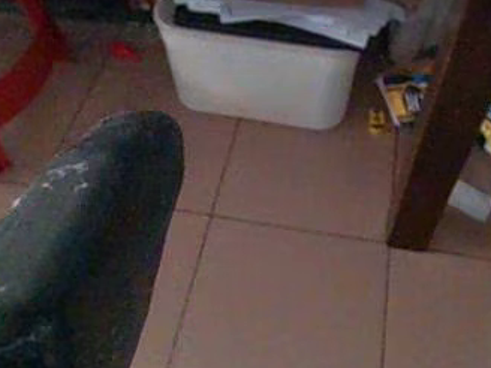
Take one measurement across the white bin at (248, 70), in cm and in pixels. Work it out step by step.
Physical size ≈ 29.7 cm
Endpoints: (163, 41), (347, 105)
Apparent size = √((347 − 163)² + (105 − 41)²) = 195 px
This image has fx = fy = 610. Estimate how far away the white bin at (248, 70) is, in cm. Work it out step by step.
Depth = focal length × physical size ÷ apparent size = 610 × 29.7 ÷ 195 = 92.9 cm
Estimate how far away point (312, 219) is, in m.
0.903
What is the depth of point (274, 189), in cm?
93.2
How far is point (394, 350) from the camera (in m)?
0.799
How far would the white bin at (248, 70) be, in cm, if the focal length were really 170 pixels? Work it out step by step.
Depth = focal length × physical size ÷ apparent size = 170 × 29.7 ÷ 195 = 25.9 cm
